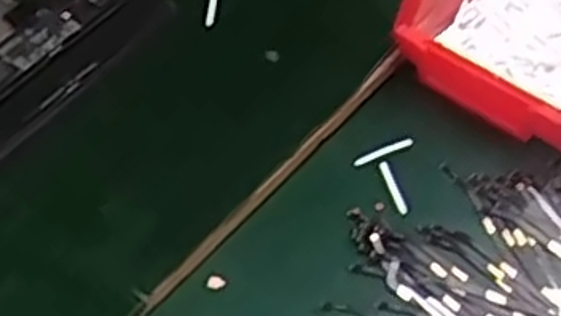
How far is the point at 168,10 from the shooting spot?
0.537m

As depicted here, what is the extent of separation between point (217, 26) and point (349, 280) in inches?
7.06

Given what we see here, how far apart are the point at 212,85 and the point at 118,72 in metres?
0.051

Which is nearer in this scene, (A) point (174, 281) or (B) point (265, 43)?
(A) point (174, 281)

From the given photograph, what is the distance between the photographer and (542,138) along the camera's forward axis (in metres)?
0.464

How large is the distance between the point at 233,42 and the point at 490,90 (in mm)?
151

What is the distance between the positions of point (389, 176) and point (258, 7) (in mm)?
136

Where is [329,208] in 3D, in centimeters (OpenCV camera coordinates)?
(2.4, 2.5, 46.3)

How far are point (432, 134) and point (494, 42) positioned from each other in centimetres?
6.3

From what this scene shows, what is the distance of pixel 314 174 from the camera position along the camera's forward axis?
1.545 feet

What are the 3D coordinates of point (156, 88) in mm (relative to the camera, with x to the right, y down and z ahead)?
(-66, -37, 509)

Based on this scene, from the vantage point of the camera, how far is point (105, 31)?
515mm

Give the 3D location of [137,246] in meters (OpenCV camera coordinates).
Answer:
(-0.071, 0.044, 0.473)

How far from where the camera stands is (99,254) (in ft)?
1.531

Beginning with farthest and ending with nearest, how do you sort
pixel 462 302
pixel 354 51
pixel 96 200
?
pixel 354 51, pixel 96 200, pixel 462 302

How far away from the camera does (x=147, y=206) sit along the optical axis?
483 mm

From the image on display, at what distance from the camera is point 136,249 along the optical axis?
1.549ft

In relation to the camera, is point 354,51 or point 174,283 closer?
point 174,283

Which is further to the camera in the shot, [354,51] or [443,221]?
[354,51]

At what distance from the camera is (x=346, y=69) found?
525 mm

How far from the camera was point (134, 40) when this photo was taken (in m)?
0.519

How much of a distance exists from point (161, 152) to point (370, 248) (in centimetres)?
12.5

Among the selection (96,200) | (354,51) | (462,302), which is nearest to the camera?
(462,302)
